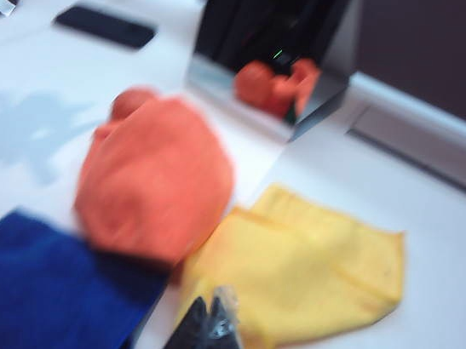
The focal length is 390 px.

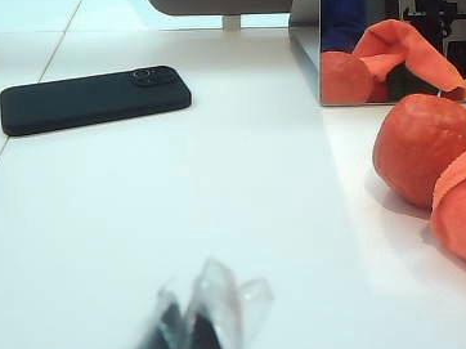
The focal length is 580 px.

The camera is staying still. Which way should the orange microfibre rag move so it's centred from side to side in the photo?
left
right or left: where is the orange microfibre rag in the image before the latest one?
left
